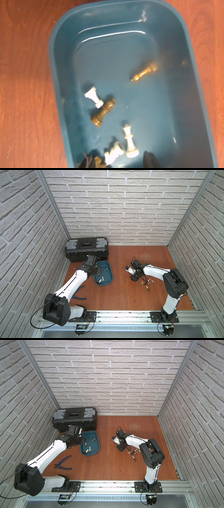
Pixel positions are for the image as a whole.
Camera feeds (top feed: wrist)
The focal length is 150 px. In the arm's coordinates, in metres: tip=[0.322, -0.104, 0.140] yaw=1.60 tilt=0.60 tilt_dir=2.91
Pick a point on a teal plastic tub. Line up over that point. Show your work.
Teal plastic tub: pixel (107, 13)
Where the gripper would land: (106, 119)
Gap right in the picture ≈ -0.004 m
Gap up in the picture ≈ 0.134 m
Picture right, in the arm's axes = (cos(yaw), sin(yaw)) = (cos(1.60), sin(1.60)) = (-0.029, 1.000)
Picture up, in the arm's axes = (-sin(yaw), cos(yaw)) = (-1.000, -0.029)
Move = gap right × picture right + gap up × picture up = -0.004 × (-0.029, 1.000) + 0.134 × (-1.000, -0.029) = (-0.134, -0.008) m
Target = tip + move = (0.322, -0.104) + (-0.134, -0.008) = (0.188, -0.112) m
Length of the move = √((-0.134)² + (-0.008)²) = 0.134 m
Already lined up (within 0.02 m)? 0.134 ≥ 0.02, so no
